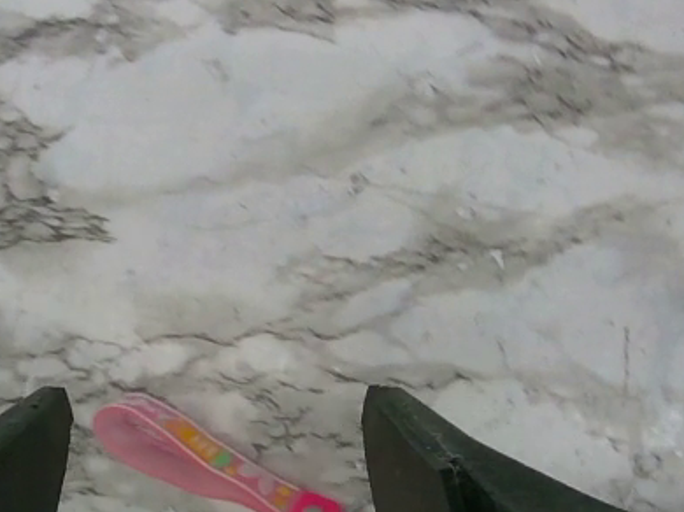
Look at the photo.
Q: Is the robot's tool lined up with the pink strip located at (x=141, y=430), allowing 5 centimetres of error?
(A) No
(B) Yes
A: (A)
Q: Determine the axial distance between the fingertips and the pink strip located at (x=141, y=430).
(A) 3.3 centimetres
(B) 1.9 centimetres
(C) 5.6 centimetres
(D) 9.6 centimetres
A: (C)
